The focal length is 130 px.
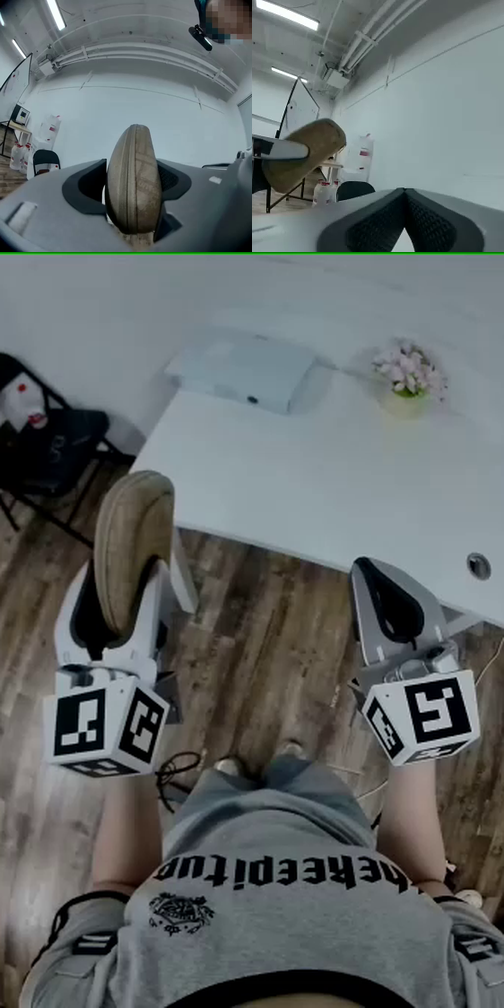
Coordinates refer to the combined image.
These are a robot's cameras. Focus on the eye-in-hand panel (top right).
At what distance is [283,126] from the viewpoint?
1209 mm

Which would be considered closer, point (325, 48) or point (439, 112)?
point (439, 112)

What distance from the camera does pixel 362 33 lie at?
1.734 meters

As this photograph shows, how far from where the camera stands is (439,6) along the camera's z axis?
4.409ft

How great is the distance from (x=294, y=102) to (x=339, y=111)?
2.804m

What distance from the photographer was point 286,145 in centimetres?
19.5

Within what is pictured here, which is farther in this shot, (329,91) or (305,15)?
(329,91)

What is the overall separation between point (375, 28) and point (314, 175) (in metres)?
4.164

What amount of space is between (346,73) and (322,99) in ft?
7.778

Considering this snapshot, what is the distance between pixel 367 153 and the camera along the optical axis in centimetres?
175.4

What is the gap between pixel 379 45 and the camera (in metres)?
2.798

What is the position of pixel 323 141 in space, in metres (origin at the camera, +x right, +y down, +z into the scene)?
(-0.096, 0.027, 0.242)

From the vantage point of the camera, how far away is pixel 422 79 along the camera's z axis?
1270 mm

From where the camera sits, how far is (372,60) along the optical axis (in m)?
2.874

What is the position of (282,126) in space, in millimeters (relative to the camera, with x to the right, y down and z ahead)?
(-894, 1, 1193)

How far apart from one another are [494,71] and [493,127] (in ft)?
1.285

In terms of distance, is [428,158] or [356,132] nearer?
[428,158]

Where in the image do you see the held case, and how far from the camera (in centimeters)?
[325,141], 24.3 centimeters
